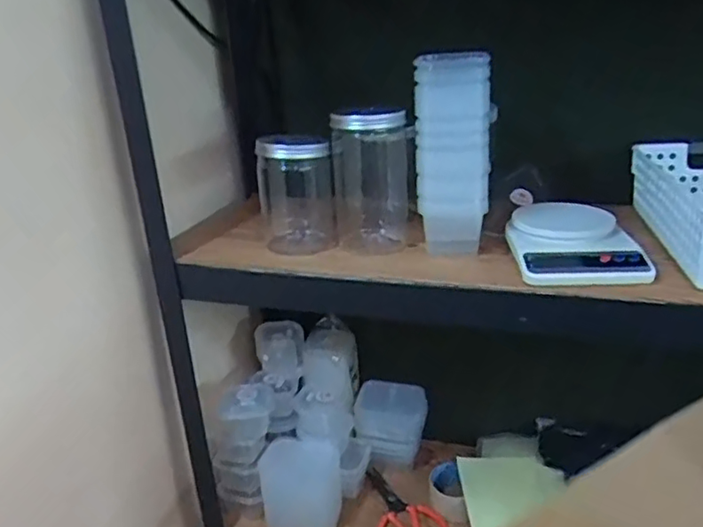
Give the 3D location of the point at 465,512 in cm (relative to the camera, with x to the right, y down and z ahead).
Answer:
(17.2, 37.6, 92.0)

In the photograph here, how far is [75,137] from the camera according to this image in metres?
0.729

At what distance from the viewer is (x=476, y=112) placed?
2.121ft

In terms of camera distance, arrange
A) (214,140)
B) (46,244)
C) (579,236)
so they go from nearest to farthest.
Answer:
(579,236), (46,244), (214,140)

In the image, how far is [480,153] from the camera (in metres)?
0.669

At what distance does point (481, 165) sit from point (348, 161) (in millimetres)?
167

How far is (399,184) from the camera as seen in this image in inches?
31.00

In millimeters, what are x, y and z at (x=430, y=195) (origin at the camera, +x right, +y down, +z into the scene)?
(90, -78, 696)

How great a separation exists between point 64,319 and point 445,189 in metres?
0.500

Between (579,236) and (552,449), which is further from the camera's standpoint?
(552,449)

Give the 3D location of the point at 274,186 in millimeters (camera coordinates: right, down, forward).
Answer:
(-95, -95, 755)

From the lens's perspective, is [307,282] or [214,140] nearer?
[307,282]

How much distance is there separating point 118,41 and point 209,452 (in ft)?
1.874

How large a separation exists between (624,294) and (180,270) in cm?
51.0

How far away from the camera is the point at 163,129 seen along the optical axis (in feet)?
2.951

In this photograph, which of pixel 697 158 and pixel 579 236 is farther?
pixel 697 158

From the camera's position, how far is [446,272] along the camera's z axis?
2.177 feet

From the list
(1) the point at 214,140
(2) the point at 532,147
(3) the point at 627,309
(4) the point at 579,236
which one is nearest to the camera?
(3) the point at 627,309

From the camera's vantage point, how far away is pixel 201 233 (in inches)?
32.35

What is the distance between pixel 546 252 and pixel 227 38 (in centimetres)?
57.9

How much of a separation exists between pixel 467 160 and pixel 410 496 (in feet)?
1.982

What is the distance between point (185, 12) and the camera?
0.866 meters

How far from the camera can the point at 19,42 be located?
671mm
